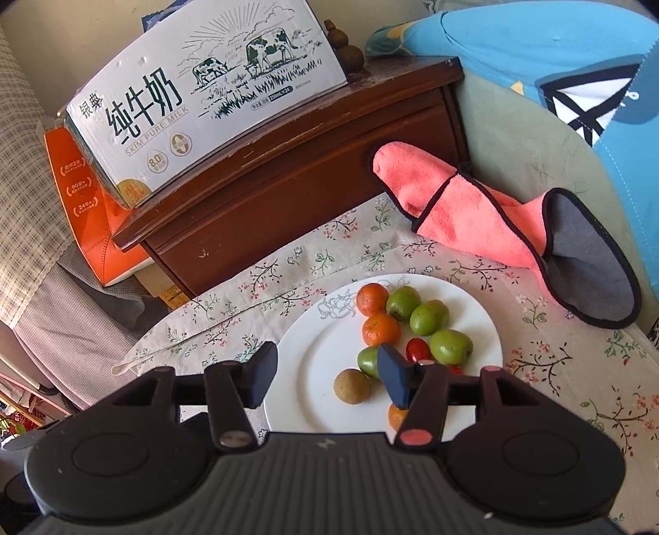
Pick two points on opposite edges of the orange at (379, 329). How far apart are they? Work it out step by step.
Actual size ~ 3.3 cm
Endpoints: (361, 331), (400, 327)
Size in the image = sqrt((400 - 361)**2 + (331 - 327)**2) = 39 px
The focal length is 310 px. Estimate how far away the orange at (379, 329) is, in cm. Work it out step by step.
Distance from the camera = focal length * actual size / size in the image = 310 * 3.3 / 39 = 26.2 cm
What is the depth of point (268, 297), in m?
0.387
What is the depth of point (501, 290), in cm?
25.8
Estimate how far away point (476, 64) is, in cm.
24.3
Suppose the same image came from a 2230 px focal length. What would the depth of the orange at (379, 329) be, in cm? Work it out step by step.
Distance from the camera = focal length * actual size / size in the image = 2230 * 3.3 / 39 = 188.7 cm
